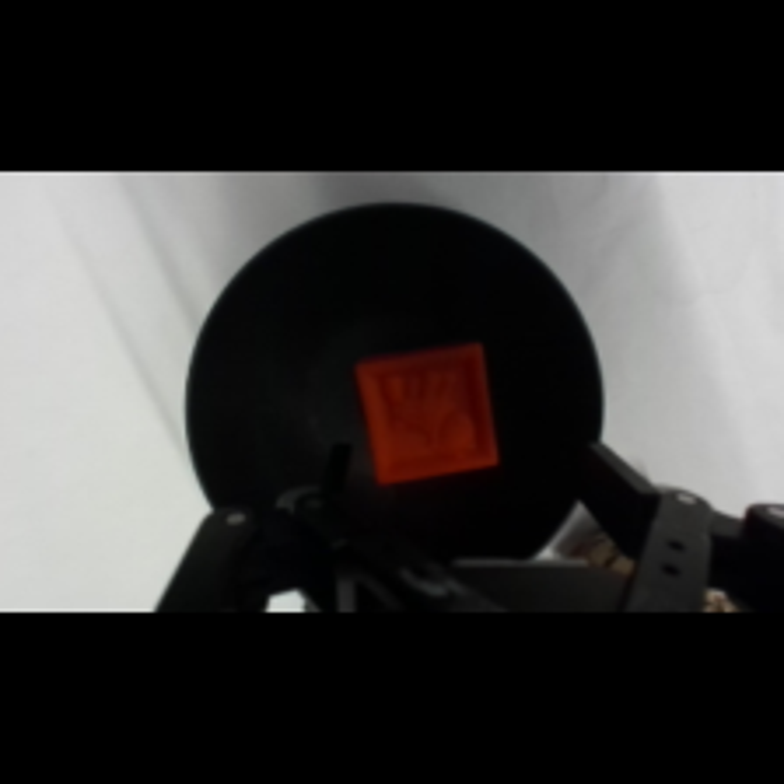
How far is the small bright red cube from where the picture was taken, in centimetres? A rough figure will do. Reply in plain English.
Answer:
Approximately 19 cm.
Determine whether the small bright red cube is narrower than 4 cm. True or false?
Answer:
False
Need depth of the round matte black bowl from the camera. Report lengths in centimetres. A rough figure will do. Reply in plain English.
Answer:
Roughly 21 cm.
